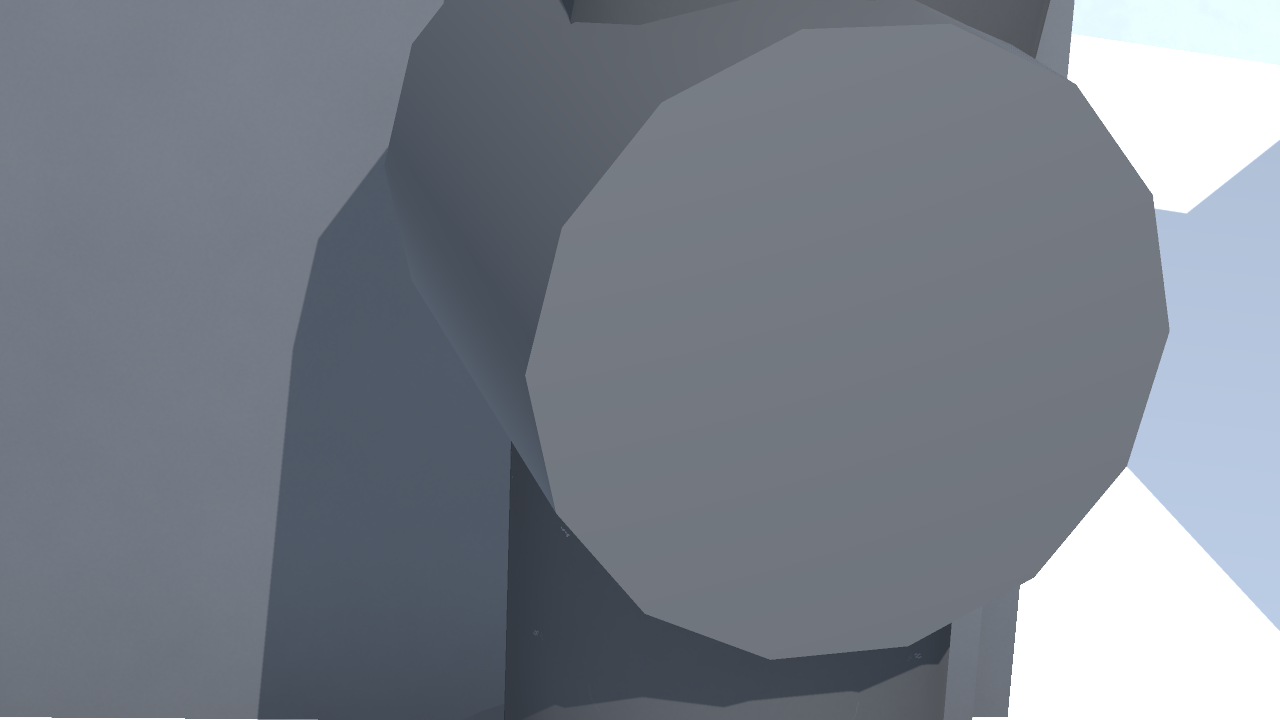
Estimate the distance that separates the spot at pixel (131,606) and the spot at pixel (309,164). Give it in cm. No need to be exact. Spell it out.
ten centimetres
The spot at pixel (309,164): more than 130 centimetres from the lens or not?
no
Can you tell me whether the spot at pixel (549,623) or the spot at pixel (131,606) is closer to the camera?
the spot at pixel (549,623)
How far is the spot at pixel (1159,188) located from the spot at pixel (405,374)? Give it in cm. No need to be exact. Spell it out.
fifty centimetres
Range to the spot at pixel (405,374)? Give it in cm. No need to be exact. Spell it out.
fifty-eight centimetres
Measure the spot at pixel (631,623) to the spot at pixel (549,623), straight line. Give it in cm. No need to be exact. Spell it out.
two centimetres
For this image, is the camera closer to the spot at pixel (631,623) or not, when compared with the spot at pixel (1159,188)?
yes
